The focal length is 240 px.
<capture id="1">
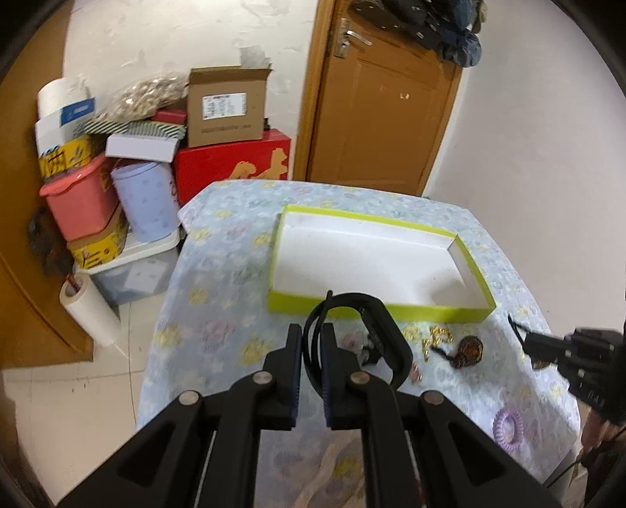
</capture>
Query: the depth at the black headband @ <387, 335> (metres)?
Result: about 0.124 metres
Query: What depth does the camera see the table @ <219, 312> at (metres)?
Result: about 0.225 metres
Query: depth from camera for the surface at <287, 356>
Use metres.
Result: about 0.090 metres
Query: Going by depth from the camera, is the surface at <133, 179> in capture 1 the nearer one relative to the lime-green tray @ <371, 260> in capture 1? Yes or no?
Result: no
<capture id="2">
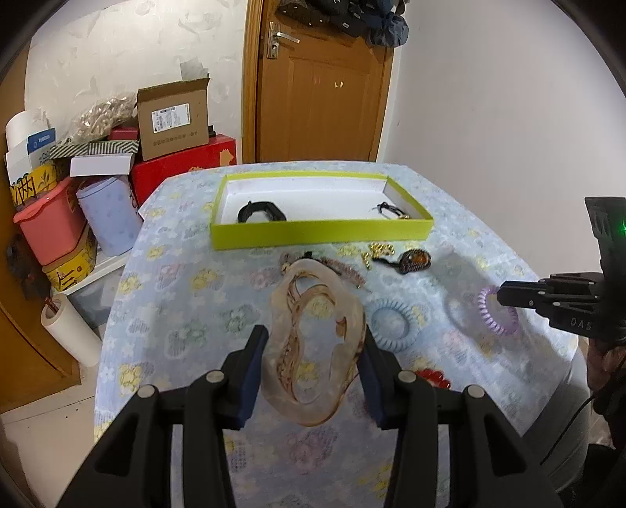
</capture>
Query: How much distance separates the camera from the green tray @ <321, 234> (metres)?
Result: about 0.267 metres
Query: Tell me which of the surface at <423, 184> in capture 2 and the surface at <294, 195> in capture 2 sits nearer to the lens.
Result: the surface at <294, 195> in capture 2
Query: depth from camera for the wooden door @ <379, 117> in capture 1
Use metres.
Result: about 0.915 metres
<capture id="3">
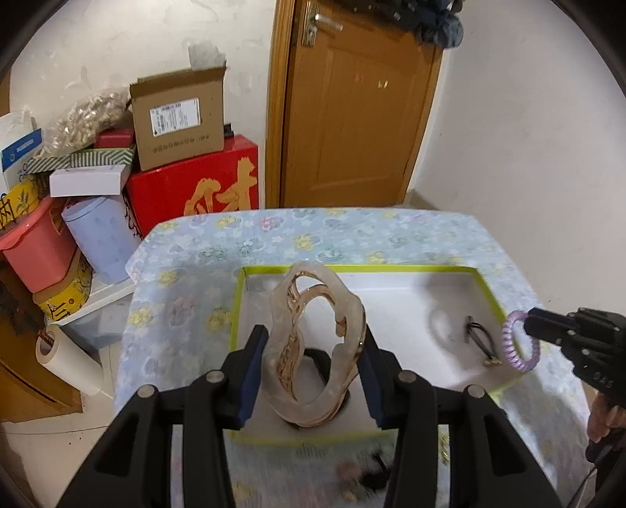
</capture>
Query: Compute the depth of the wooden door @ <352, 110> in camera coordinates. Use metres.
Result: about 0.814 metres
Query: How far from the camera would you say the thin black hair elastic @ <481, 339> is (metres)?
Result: about 0.214 metres
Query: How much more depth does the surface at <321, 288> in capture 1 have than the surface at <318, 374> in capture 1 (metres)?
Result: about 0.148 metres
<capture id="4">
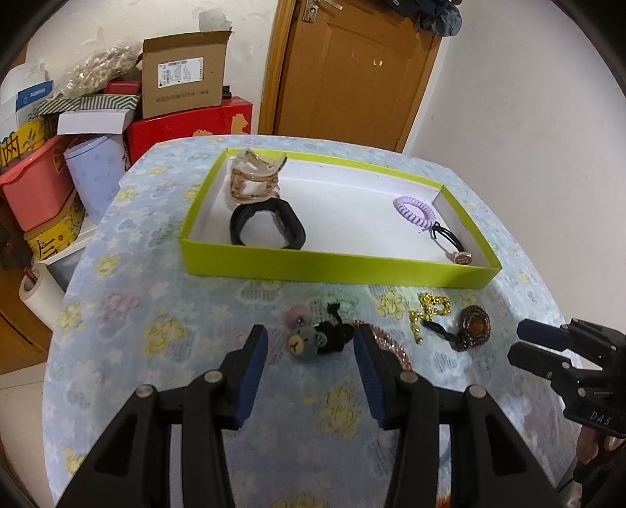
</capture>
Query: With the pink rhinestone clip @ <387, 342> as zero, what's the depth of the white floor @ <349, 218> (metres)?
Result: about 0.080 metres
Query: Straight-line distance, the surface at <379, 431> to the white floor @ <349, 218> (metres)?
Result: about 0.185 metres
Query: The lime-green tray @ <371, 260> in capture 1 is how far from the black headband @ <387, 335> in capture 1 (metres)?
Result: about 0.192 metres
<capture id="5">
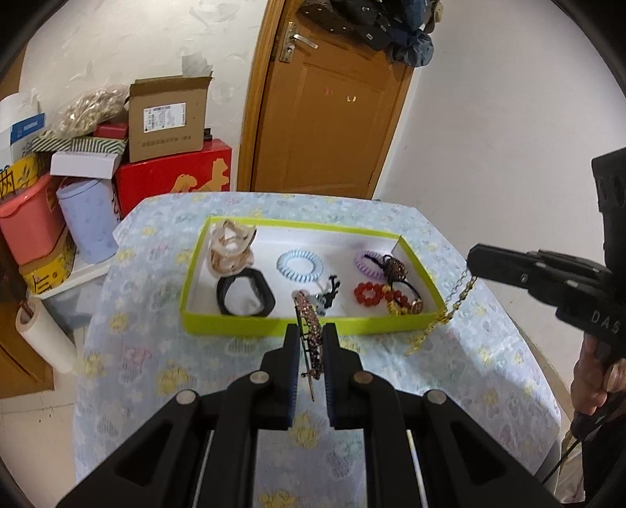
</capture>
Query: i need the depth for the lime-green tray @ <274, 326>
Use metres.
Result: about 0.202 metres
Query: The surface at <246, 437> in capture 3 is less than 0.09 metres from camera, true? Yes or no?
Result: no
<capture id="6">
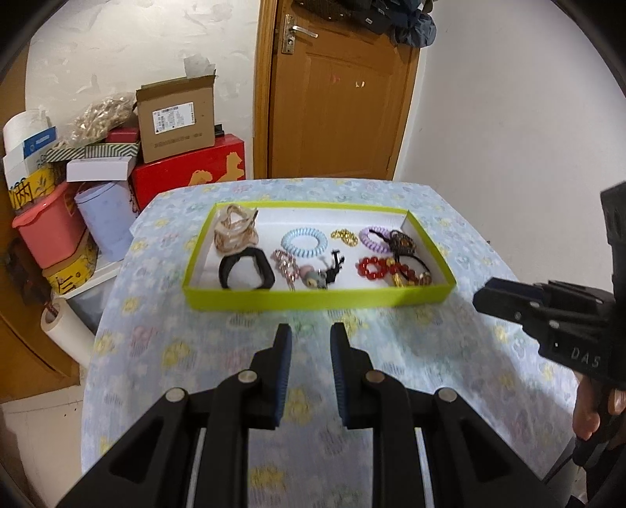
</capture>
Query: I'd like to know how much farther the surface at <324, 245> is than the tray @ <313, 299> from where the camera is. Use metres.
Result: about 0.078 metres
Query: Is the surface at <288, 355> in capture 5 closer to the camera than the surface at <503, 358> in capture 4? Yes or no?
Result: yes
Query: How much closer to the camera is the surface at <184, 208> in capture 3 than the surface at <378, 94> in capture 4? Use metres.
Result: 0.281 metres
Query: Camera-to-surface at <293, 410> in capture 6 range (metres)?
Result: about 0.158 metres
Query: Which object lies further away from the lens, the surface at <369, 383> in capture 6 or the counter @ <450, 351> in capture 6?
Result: the counter @ <450, 351> in capture 6
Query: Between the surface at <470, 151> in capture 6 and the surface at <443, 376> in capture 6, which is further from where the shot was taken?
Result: the surface at <470, 151> in capture 6
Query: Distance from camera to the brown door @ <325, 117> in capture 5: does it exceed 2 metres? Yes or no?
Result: no
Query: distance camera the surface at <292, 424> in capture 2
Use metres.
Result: about 0.132 metres
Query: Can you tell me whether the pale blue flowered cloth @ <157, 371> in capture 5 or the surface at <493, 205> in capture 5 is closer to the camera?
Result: the pale blue flowered cloth @ <157, 371> in capture 5
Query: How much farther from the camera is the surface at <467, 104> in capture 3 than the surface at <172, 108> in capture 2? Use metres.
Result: 0.284 metres
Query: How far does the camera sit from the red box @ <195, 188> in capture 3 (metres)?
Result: about 0.603 metres
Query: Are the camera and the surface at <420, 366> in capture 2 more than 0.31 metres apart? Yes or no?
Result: no
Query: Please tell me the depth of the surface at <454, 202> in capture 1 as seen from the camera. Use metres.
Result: about 1.271 metres
